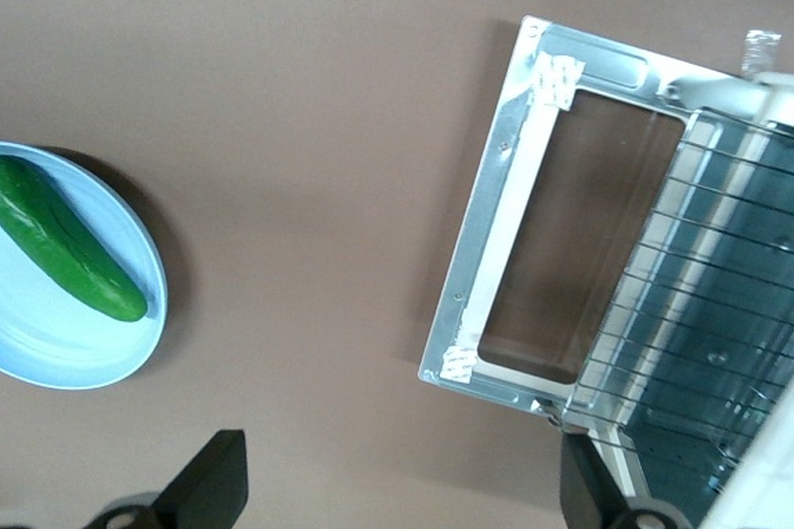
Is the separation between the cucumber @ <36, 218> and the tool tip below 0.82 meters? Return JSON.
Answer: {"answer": true}
